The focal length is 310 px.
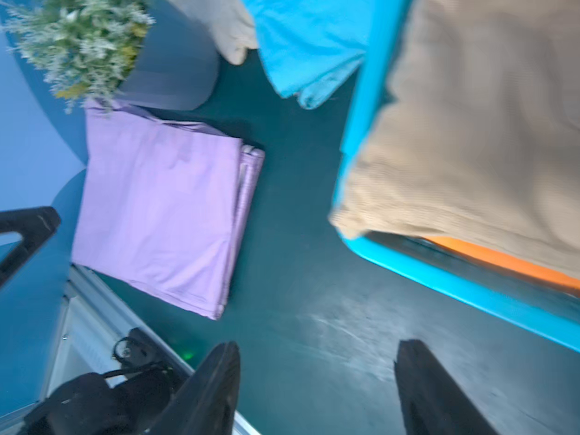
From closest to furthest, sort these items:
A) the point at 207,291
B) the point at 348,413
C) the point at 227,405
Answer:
the point at 227,405
the point at 348,413
the point at 207,291

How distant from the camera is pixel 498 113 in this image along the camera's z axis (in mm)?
168

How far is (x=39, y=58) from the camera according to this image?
1.019 ft

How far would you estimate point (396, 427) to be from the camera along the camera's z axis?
0.302 metres

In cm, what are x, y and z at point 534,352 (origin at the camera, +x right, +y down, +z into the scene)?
(19.6, 10.0, 24.6)

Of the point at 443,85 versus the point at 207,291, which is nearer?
the point at 443,85

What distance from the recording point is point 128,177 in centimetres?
49.0

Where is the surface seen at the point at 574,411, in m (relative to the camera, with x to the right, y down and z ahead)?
(0.216, 0.136, 0.234)

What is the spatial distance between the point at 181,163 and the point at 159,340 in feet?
0.784

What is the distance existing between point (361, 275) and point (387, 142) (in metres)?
0.165

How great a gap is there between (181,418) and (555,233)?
0.193 meters

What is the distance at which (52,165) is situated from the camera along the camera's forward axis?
1.761 ft

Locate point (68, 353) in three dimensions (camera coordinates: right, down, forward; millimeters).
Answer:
(-384, 219, 588)

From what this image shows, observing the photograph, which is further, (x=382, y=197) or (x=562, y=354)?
(x=562, y=354)

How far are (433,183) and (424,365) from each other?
12.0 cm

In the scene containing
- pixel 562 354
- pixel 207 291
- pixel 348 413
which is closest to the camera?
pixel 562 354

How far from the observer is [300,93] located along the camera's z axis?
1.116ft

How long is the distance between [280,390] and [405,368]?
310mm

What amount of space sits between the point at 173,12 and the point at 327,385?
420mm

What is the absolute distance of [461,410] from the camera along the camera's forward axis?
6.8 centimetres

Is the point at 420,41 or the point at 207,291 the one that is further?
the point at 207,291

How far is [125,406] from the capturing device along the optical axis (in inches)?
15.72

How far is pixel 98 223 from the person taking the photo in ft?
1.720
